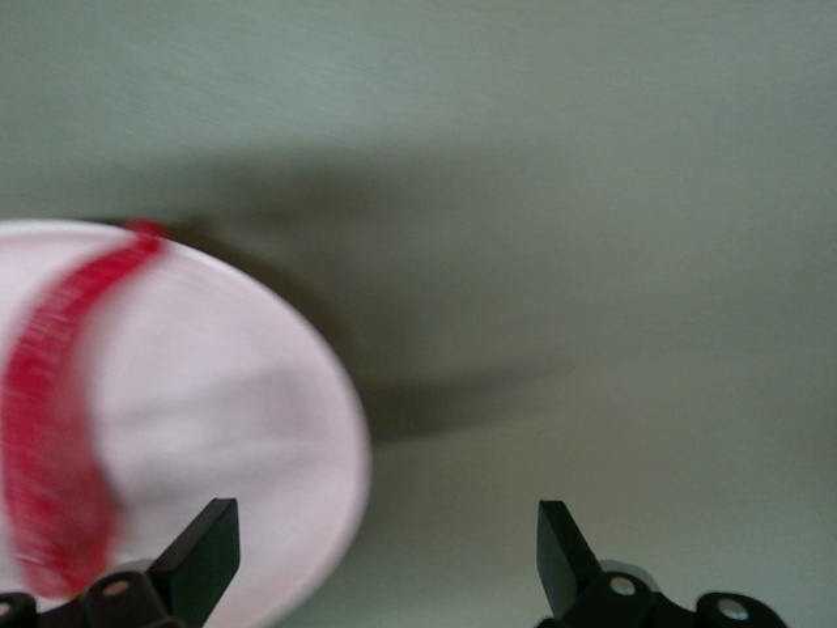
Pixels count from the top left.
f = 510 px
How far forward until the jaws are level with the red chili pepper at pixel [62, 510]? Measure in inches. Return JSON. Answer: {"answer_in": 1.6}
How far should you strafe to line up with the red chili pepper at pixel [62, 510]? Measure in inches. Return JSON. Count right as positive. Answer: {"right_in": -5.4}
